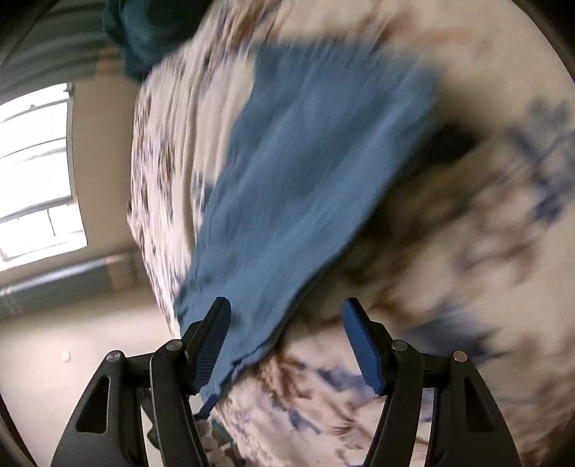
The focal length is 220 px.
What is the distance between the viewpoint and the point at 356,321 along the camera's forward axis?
9.5cm

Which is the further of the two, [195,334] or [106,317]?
[106,317]

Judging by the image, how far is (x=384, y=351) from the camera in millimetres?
70

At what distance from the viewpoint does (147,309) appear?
1814 millimetres

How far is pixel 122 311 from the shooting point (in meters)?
1.650

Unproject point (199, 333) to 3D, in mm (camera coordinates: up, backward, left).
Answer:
(-38, -83, 38)

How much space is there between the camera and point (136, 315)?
1704mm

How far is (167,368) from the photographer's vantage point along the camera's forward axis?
0.184 ft

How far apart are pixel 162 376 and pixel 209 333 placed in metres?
0.036

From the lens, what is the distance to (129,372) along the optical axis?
0.054m

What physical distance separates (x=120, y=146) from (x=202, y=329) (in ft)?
5.275

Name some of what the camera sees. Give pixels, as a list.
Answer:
- dark teal cloth (143, 32)
- bare floor (72, 359)
- pants (287, 187)
- window (36, 172)
- bedspread (467, 215)

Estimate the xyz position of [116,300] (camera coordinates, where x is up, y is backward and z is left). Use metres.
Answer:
(-0.566, -1.682, 1.749)

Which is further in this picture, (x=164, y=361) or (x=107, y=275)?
(x=107, y=275)

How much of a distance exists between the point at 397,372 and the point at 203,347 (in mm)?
72

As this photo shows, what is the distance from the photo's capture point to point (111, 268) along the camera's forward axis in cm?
151.3

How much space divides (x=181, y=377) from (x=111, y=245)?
2102 mm
